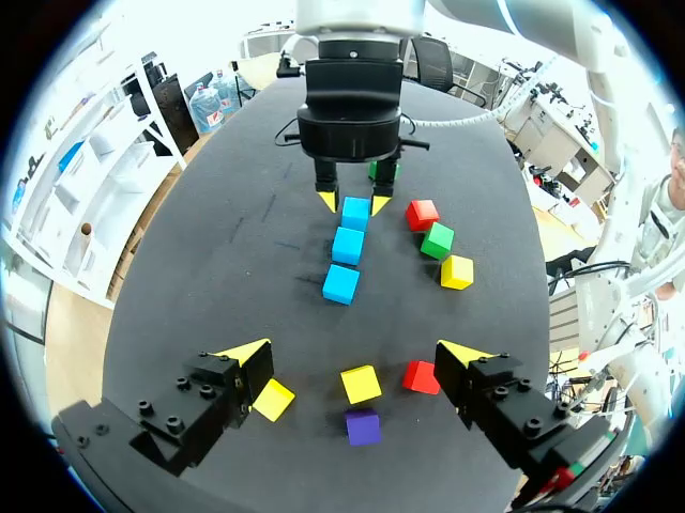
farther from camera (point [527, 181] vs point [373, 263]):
Point [527, 181]
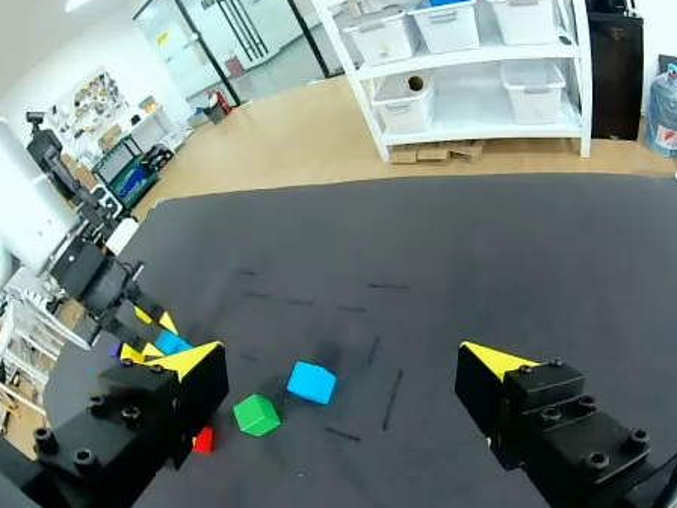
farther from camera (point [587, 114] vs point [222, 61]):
Point [222, 61]
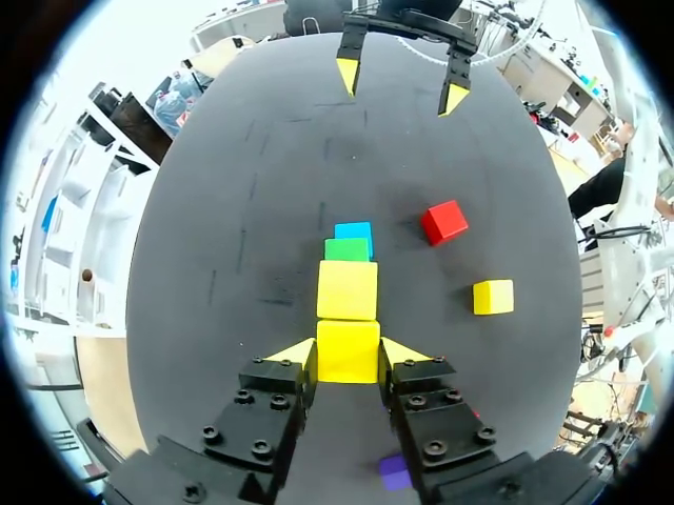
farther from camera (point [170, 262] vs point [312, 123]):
Point [312, 123]
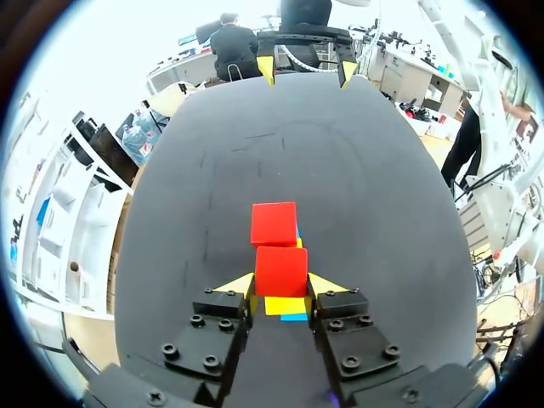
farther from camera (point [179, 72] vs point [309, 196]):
Point [179, 72]
